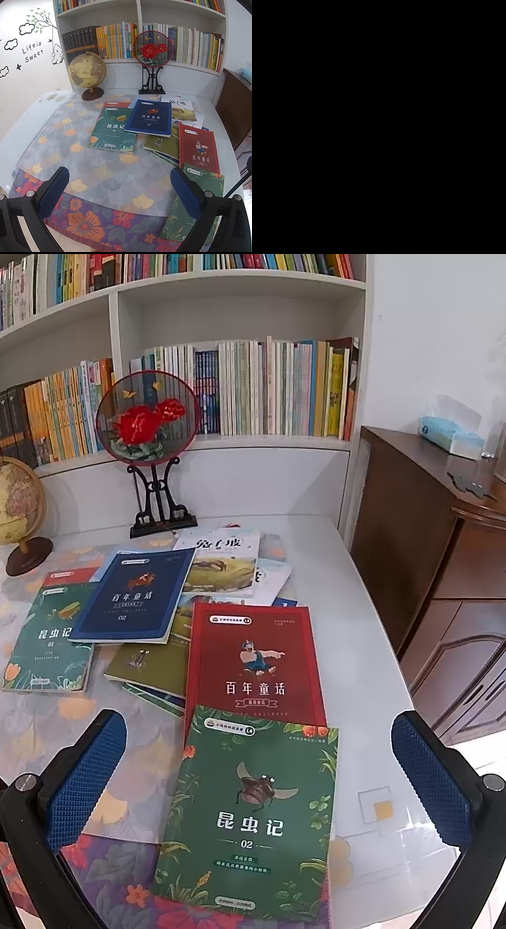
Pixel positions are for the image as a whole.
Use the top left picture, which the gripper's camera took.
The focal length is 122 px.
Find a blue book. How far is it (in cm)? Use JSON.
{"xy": [150, 118], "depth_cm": 45.9}
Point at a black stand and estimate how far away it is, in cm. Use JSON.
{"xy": [152, 91], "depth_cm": 64.8}
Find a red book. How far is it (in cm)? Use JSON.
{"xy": [198, 147], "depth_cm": 34.6}
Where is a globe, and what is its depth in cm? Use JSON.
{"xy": [87, 72], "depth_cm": 51.2}
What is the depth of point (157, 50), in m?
0.48
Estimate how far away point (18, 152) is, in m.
0.43
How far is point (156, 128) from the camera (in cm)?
41.1
